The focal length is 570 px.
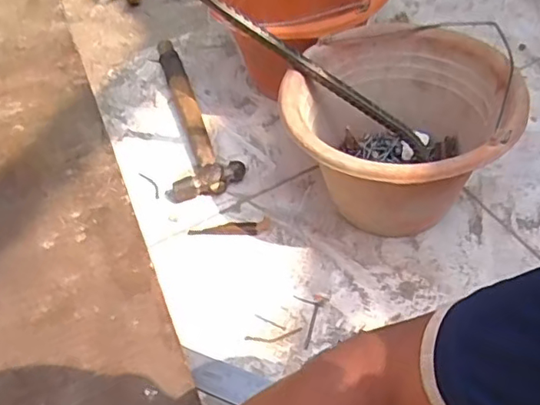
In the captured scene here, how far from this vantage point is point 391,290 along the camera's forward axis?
634 millimetres

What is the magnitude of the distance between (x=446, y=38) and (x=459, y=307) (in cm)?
45.3

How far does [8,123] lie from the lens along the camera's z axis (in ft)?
2.544

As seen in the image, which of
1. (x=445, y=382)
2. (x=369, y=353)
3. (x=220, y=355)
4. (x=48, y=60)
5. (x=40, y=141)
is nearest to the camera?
(x=445, y=382)

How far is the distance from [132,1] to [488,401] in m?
1.021

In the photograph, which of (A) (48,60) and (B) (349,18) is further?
(A) (48,60)

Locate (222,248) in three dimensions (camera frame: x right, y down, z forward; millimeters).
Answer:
(-58, 57, 696)

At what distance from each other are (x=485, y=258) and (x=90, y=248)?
0.448m

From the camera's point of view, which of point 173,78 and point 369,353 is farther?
point 173,78

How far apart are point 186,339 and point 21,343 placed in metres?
0.163

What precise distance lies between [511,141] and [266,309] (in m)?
0.309

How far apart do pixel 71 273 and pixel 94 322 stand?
0.230 feet

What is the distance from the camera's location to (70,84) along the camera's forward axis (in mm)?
821

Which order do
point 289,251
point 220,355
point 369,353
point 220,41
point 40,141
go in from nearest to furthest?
point 369,353
point 220,355
point 289,251
point 40,141
point 220,41

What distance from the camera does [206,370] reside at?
0.593 m

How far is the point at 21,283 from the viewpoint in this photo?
0.610 metres

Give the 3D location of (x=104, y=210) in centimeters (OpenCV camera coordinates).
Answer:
(-19.3, 1.0, 67.1)

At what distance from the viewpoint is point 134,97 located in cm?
90.0

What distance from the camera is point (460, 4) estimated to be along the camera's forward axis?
0.975 metres

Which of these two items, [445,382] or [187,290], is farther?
[187,290]

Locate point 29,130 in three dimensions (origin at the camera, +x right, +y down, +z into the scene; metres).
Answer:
(-0.315, -0.094, 0.764)

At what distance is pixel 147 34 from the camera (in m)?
1.010

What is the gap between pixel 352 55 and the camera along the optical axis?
0.693 m
